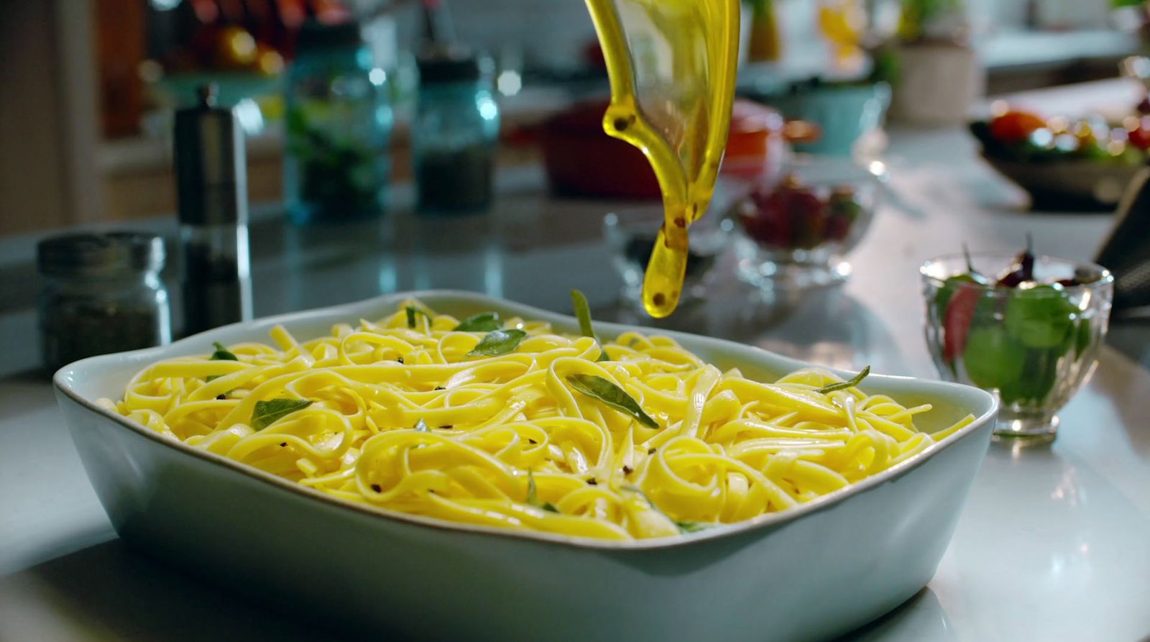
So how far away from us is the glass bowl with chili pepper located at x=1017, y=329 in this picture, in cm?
I'd estimate 89.0 cm.
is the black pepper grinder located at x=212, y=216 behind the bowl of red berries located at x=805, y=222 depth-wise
No.
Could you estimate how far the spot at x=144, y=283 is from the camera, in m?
0.983 m or so.
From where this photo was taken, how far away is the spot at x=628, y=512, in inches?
I'd estimate 26.9 in.
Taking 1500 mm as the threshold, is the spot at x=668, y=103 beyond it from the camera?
No.
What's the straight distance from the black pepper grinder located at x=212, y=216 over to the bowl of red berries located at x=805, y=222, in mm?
That's roughly 381 mm.
